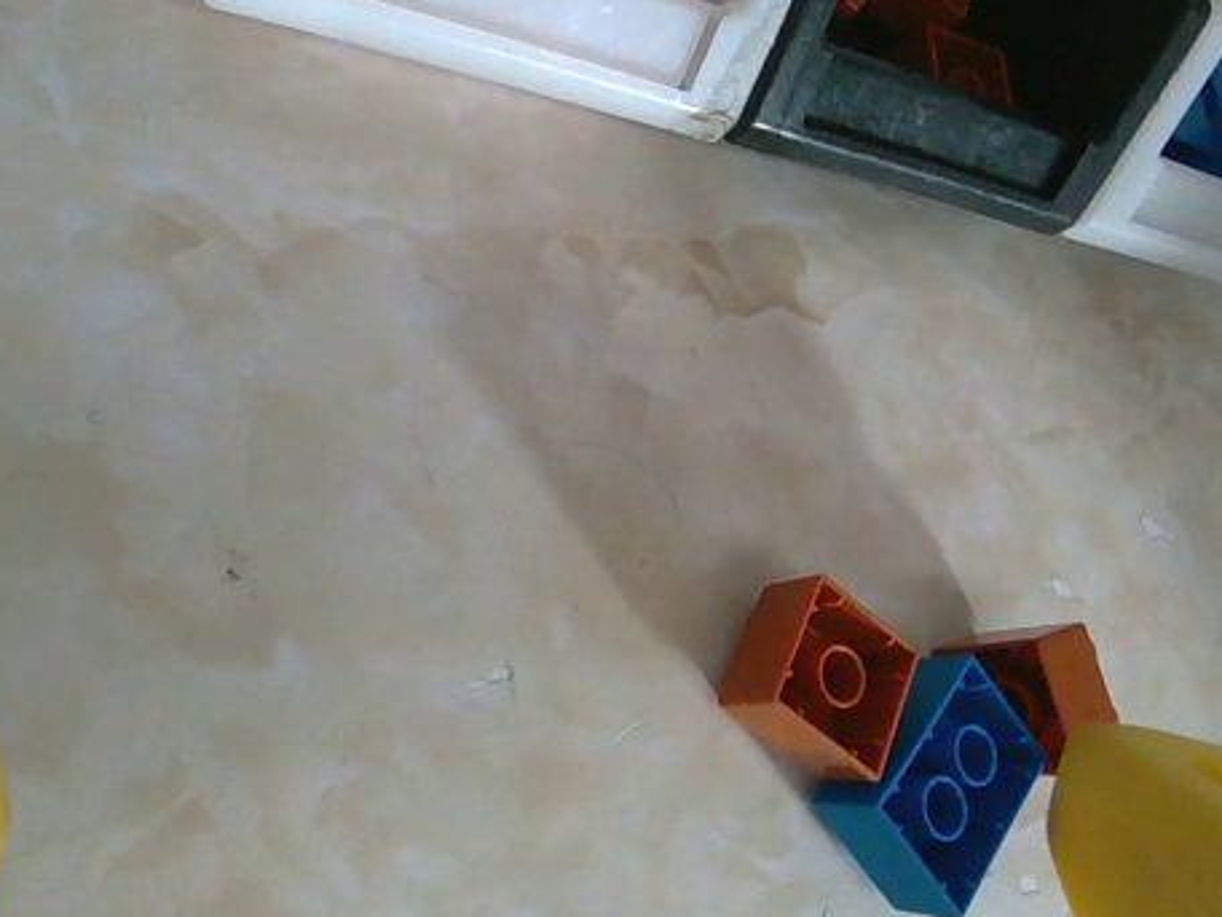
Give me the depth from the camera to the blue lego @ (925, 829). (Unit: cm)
22 cm.
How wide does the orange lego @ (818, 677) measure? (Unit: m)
0.04 m.
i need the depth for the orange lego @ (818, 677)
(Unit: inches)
9 in.
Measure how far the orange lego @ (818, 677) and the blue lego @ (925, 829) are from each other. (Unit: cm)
4 cm.
